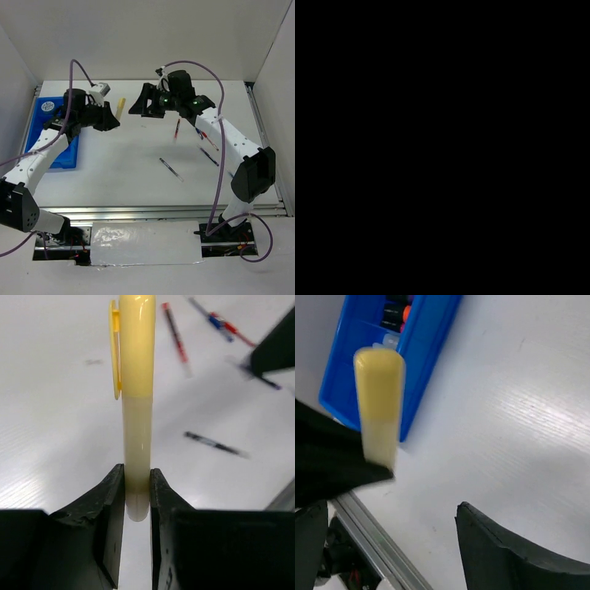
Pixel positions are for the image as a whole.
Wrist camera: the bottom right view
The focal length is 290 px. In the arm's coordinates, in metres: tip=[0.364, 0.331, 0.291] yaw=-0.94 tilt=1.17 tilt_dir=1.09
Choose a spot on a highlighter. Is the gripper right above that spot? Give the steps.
Highlighter: pixel (379, 398)
Spot straight below the gripper: (565, 502)
Gap right in the picture: about -0.002 m
Gap up in the picture: about 0.056 m
Picture right, in the arm's axes = (cos(yaw), sin(yaw)) = (cos(-0.94), sin(-0.94)) = (0.590, -0.808)
Picture up, in the arm's axes = (-sin(yaw), cos(yaw)) = (0.808, 0.590)
Move = gap right * picture right + gap up * picture up = -0.002 * (0.590, -0.808) + 0.056 * (0.808, 0.590) = (0.044, 0.035) m
Goal = tip + move = (0.364, 0.331) + (0.044, 0.035) = (0.408, 0.366) m
Distance to move = sqrt(0.044^2 + 0.035^2) = 0.056 m
Lined up (within 0.02 m)? 0.056 >= 0.02, so no
